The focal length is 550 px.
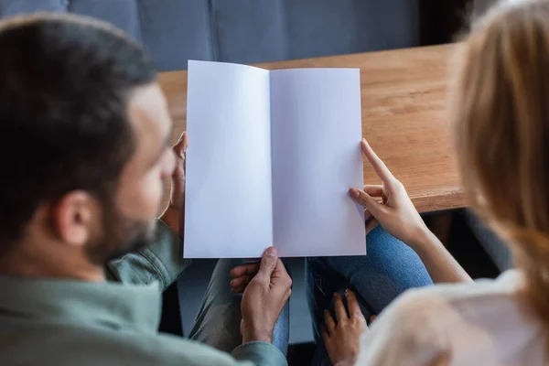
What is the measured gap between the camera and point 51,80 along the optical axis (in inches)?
16.7

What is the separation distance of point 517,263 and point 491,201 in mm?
61

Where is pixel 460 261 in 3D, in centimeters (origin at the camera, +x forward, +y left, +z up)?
(155, -53, -22)

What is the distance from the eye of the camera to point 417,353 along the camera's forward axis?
479 mm

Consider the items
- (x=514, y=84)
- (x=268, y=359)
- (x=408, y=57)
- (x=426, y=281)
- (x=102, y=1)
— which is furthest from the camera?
(x=102, y=1)

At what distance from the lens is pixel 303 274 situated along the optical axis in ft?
4.92

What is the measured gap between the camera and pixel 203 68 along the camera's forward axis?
81 cm

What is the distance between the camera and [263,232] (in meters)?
0.81

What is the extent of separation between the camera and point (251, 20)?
1566 millimetres

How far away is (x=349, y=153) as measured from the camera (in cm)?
81

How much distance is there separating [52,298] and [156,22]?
1198 millimetres

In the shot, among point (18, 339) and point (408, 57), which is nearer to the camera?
point (18, 339)

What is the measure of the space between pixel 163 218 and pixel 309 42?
0.95 meters

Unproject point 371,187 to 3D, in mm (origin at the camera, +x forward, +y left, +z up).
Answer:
(840, -150, -6)

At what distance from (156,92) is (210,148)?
278 millimetres

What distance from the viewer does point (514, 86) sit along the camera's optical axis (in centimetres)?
43

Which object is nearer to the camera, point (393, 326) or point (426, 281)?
point (393, 326)

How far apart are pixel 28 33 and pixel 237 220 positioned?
428 mm

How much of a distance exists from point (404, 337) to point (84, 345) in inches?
10.8

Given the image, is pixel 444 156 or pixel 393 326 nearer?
pixel 393 326

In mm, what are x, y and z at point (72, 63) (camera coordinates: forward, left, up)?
(434, 160, 95)

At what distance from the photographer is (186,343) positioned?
496 mm

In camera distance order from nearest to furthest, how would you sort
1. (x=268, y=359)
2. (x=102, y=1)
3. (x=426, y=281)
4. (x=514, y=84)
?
(x=514, y=84), (x=268, y=359), (x=426, y=281), (x=102, y=1)
